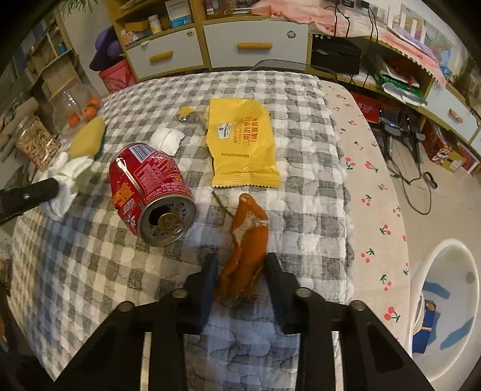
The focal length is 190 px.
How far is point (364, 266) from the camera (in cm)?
11.8
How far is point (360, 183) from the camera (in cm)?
15.1
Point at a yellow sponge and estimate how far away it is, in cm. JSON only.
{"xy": [92, 146], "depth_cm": 17.7}
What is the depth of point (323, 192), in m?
0.144
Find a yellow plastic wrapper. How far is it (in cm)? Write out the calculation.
Location: (241, 144)
Edges: (206, 142), (274, 142)
Span in pixels = 274 − 206 = 68 px
Actual span ≈ 6.0 cm
Depth = focal length × actual span ÷ span in pixels = 190 × 6.0 ÷ 68 = 16.8 cm
